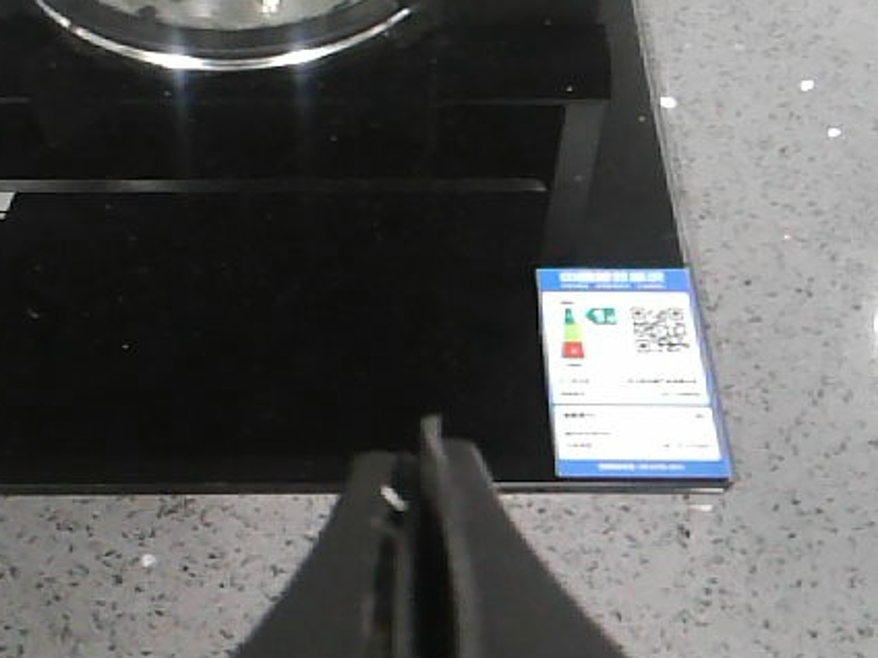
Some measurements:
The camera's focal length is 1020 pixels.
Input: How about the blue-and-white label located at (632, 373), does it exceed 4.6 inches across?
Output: Nope.
